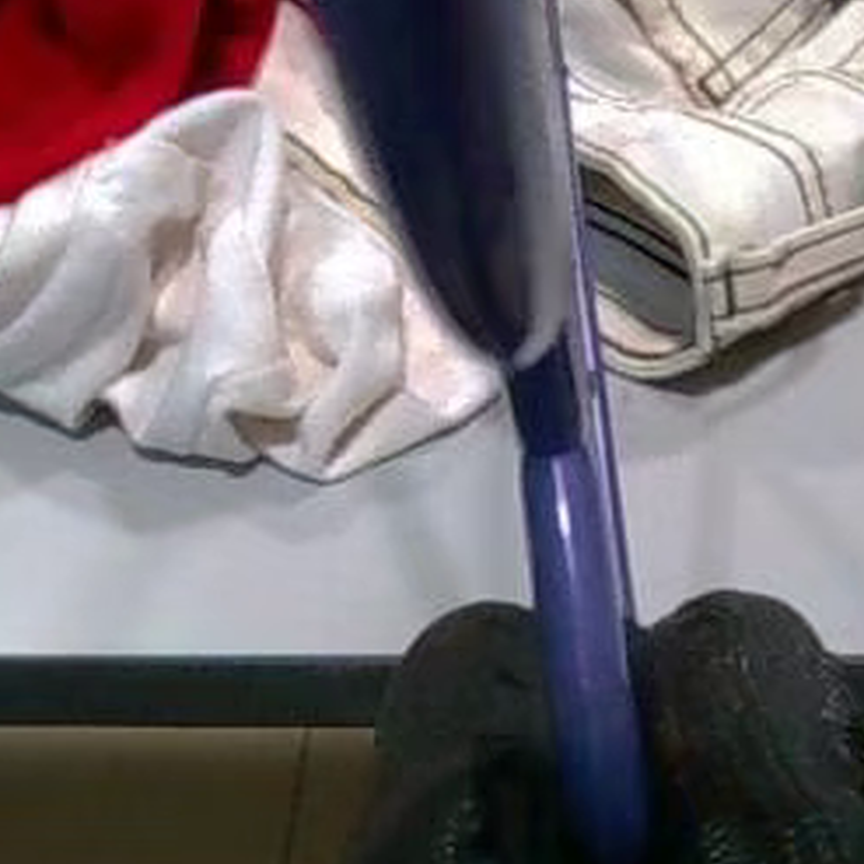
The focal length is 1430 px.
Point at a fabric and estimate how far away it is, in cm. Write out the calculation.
Location: (176, 288)
Edges: (116, 143), (249, 463)
Size in the image = √((249 - 116)² + (463 - 143)²) = 347 px
Real size ≈ 5.9 cm
Distance = focal length × real size / size in the image = 1430 × 5.9 / 347 = 24.3 cm
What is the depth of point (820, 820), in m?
0.068
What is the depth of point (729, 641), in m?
0.086
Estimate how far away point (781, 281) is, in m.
0.254
